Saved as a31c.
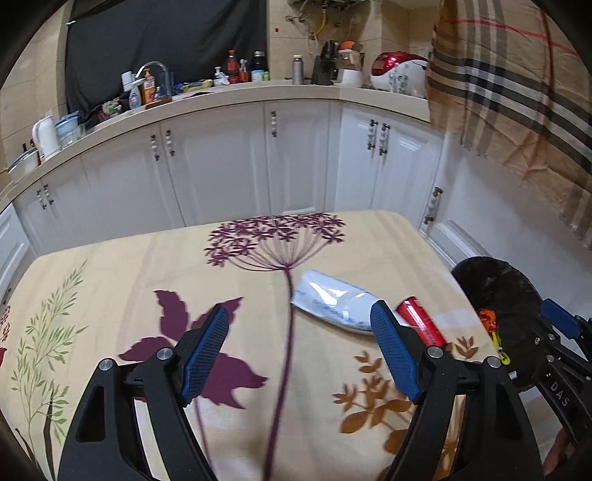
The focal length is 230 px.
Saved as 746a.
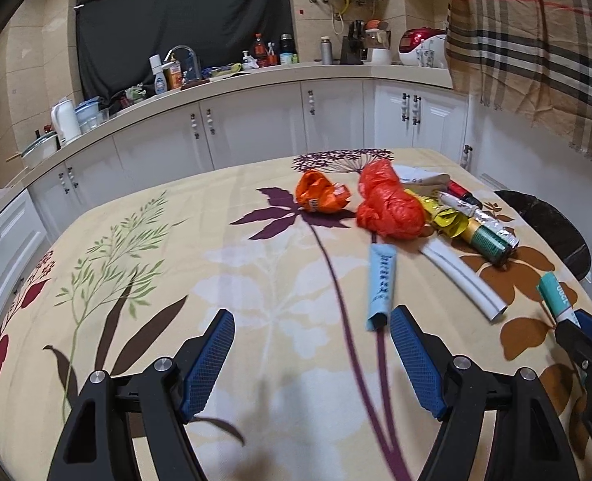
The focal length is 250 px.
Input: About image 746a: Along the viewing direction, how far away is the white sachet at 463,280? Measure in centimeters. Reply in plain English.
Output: The white sachet at 463,280 lies at roughly 15.9cm from the camera.
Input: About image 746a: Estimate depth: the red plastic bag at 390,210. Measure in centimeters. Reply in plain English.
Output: From the look of it, the red plastic bag at 390,210 is 19.9cm from the camera.
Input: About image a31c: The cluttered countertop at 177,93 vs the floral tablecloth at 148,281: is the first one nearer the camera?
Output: No
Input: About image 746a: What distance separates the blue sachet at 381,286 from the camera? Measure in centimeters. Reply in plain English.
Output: The camera is separated from the blue sachet at 381,286 by 16.2cm.
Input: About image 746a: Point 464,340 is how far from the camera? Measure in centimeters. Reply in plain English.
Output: Point 464,340 has a depth from the camera of 13.1cm.
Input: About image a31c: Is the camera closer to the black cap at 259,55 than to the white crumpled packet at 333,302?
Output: No
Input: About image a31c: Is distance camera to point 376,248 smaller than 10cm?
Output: No
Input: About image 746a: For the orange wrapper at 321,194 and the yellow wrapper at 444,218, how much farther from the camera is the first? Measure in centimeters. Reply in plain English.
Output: Seen from the camera, the orange wrapper at 321,194 lies further off than the yellow wrapper at 444,218 by about 4.7cm.
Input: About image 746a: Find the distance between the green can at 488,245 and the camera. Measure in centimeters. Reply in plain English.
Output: The range from the camera to the green can at 488,245 is 17.3cm.
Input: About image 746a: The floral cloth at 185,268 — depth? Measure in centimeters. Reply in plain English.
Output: Relative to the camera, the floral cloth at 185,268 sits at a depth of 22.5cm.
